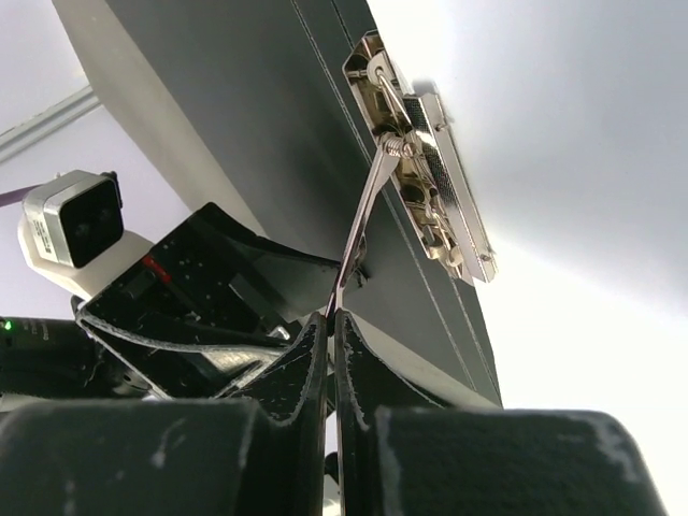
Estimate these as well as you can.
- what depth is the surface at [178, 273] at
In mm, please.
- Approximately 255 mm.
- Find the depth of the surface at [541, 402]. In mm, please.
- Approximately 193 mm.
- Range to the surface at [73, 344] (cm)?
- Approximately 26.0 cm.
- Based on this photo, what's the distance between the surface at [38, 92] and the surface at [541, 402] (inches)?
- Approximately 31.2 in.
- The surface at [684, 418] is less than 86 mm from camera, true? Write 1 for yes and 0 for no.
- 0
